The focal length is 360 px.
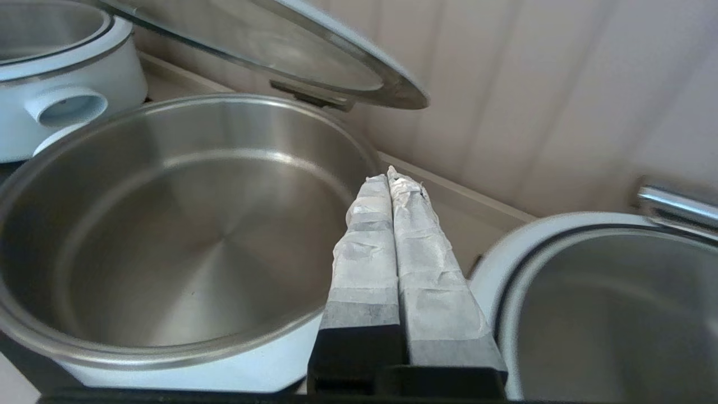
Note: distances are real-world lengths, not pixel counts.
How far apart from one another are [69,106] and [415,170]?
432mm

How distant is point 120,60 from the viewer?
46.3 cm

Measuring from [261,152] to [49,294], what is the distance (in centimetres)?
23.2

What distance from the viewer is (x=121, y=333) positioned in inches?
11.42

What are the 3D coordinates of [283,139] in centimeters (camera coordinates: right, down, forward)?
(-8.8, -7.2, 41.1)

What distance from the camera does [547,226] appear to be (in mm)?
278

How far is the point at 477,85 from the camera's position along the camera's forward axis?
1.197ft

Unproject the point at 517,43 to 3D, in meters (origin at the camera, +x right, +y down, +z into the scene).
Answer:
(0.142, -0.145, 0.324)

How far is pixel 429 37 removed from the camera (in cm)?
36.2

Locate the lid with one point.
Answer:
(329, 56)

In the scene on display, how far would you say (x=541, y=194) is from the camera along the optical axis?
40.1 centimetres

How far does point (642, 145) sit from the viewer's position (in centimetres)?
32.0

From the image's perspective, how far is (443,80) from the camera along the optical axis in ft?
1.25

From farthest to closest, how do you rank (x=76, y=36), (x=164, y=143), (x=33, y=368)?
(x=76, y=36), (x=164, y=143), (x=33, y=368)

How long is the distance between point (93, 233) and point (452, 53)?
386mm

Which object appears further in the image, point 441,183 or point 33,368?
point 441,183

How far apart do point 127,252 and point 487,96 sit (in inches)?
15.18

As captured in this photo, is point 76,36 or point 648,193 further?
point 76,36
